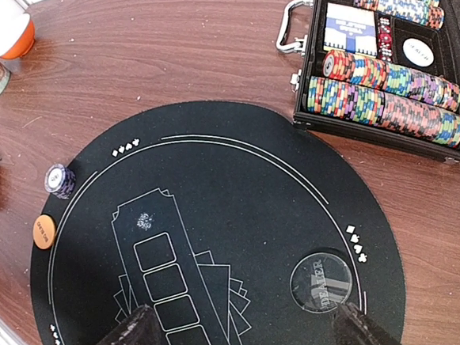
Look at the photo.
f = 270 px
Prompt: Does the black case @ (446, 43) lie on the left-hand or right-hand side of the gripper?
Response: Right, judging by the image.

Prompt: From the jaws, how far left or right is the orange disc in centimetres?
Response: It comes to 27.5 centimeters to the left.

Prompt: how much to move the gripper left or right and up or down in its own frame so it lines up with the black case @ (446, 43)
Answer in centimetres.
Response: Go 27.6 centimeters to the right and 15.1 centimeters up.

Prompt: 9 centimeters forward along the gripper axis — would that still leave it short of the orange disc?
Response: Yes.

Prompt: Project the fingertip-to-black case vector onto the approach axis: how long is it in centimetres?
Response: Around 24.7 centimeters to go.

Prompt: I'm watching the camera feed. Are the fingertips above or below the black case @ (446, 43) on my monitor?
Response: The fingertips appear below the black case @ (446, 43) in the picture.

